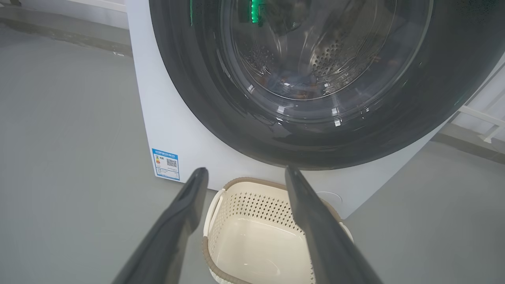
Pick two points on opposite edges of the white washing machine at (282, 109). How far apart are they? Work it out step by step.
True size ≈ 54.8 cm
Edge pixels: (142, 109), (457, 109)
Apparent size = 457 - 142 = 315 px
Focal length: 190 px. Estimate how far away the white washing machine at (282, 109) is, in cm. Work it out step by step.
Depth = focal length × true size / apparent size = 190 × 54.8 / 315 = 33.1 cm
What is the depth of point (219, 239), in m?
0.471
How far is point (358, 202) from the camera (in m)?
0.517
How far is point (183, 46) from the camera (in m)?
0.288
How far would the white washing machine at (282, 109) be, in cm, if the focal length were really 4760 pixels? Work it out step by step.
Depth = focal length × true size / apparent size = 4760 × 54.8 / 315 = 828.1 cm
